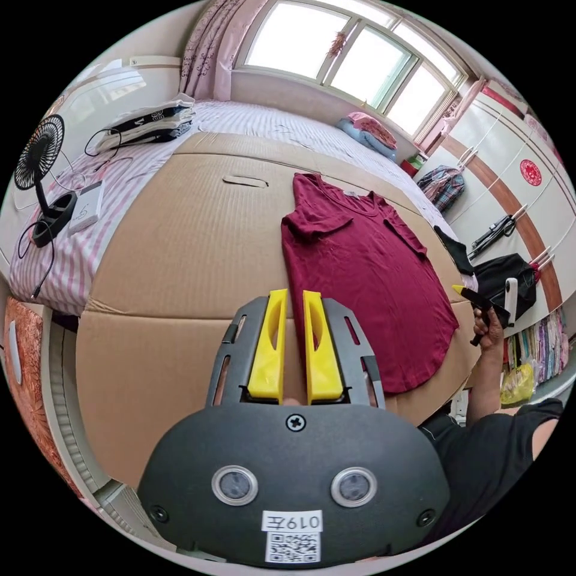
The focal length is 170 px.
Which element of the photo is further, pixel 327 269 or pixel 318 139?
pixel 318 139

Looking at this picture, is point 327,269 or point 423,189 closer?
point 327,269

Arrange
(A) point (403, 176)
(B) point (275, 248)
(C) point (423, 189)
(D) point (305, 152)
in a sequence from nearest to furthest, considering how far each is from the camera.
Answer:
(B) point (275, 248) < (D) point (305, 152) < (A) point (403, 176) < (C) point (423, 189)

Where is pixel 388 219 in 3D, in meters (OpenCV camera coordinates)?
(0.391, -0.286, 0.579)

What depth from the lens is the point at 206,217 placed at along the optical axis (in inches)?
13.46

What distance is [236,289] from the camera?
289 millimetres

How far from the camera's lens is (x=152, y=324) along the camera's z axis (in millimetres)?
214

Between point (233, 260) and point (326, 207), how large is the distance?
0.347 metres

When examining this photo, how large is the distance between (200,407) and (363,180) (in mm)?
1114

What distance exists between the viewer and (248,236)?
352 millimetres

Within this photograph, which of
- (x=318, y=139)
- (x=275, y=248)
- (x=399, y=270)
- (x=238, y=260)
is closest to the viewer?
(x=238, y=260)

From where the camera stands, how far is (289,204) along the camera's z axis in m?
0.450

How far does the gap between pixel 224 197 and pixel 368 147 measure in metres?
2.364

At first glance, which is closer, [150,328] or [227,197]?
[150,328]

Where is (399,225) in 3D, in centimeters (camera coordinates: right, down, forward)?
(48.0, -29.0, 62.3)

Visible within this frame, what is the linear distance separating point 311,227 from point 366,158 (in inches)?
61.43

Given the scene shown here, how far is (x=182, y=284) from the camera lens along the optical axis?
0.260 m

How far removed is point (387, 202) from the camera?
2.450 feet

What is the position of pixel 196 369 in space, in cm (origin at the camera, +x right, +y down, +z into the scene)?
(-14.0, 11.6, 21.1)

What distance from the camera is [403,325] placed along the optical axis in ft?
1.220

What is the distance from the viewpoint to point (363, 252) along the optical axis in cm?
43.8

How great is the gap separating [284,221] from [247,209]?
0.330ft

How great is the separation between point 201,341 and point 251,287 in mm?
126
